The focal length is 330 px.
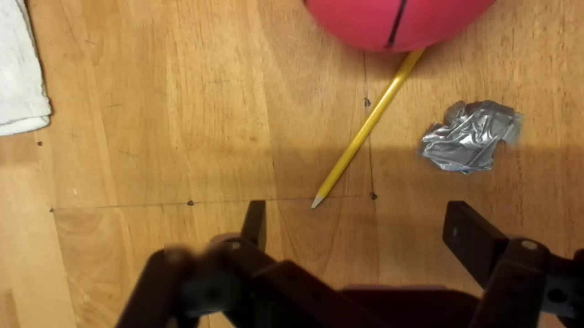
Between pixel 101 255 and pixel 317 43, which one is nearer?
pixel 317 43

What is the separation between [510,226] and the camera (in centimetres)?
22.9

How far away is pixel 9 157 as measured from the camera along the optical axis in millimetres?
331

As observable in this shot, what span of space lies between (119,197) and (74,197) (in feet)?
0.170

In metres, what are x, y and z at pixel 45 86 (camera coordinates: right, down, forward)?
(-0.226, -0.073, 0.306)

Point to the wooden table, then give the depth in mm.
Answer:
(137, 173), 297 mm

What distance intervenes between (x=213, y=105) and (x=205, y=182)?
0.213 ft

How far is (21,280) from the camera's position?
1.164ft

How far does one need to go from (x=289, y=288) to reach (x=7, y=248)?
40.6 centimetres

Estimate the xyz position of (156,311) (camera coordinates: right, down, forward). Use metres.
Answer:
(-0.034, 0.036, 0.084)

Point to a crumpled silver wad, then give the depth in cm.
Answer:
(472, 137), 20.7 cm

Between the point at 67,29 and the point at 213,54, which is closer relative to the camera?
the point at 213,54

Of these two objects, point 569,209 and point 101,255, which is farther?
point 101,255

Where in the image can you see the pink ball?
(365,23)

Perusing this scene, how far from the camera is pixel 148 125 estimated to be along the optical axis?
0.286 meters

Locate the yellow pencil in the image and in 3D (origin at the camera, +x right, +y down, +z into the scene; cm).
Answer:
[367,127], at (5.3, -2.8, 23.9)

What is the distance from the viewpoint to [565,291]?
0.112 metres

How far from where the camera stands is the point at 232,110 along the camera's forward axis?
265 mm

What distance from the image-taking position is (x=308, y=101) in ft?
0.820

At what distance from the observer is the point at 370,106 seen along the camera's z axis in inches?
9.43

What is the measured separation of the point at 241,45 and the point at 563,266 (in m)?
0.231
